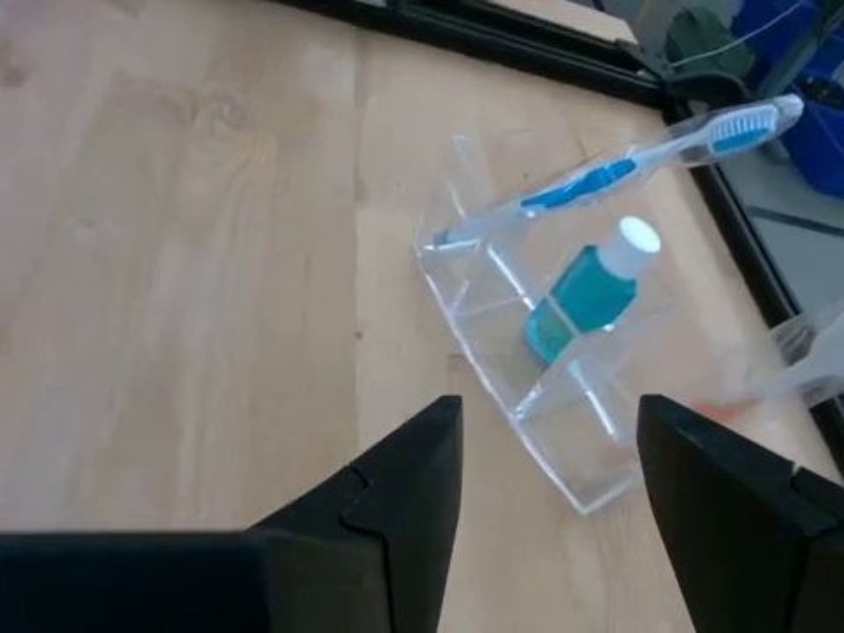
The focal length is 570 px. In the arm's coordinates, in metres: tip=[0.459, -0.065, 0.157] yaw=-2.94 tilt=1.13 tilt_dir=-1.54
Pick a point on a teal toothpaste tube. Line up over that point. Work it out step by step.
Teal toothpaste tube: at (584, 298)
Spot straight below the gripper: (385, 624)
Gap right in the image ≈ 0.068 m
Gap up in the image ≈ 0.136 m
Image right, in the arm's axes = (cos(yaw), sin(yaw)) = (cos(-2.94), sin(-2.94)) = (-0.980, -0.200)
Image up, in the arm's axes = (-sin(yaw), cos(yaw)) = (0.200, -0.980)
Move = gap right × image right + gap up × image up = 0.068 × (-0.980, -0.200) + 0.136 × (0.200, -0.980) = (-0.039, -0.147) m
Target = tip + move = (0.459, -0.065) + (-0.039, -0.147) = (0.420, -0.212) m
Length of the move = √((-0.039)² + (-0.147)²) = 0.152 m
Lined up already (within 0.02 m)? 0.152 ≥ 0.02, so no
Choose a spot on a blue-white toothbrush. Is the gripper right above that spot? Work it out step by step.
Blue-white toothbrush: at (651, 160)
Spot straight below the gripper: (385, 624)
Gap right in the image ≈ 0.079 m
Gap up in the image ≈ 0.178 m
Image right, in the arm's axes = (cos(yaw), sin(yaw)) = (cos(-2.94), sin(-2.94)) = (-0.980, -0.200)
Image up, in the arm's axes = (-sin(yaw), cos(yaw)) = (0.200, -0.980)
Move = gap right × image right + gap up × image up = 0.079 × (-0.980, -0.200) + 0.178 × (0.200, -0.980) = (-0.042, -0.190) m
Target = tip + move = (0.459, -0.065) + (-0.042, -0.190) = (0.417, -0.255) m
Length of the move = √((-0.042)² + (-0.190)²) = 0.195 m
Lined up (within 0.02 m)? 0.195 ≥ 0.02, so no
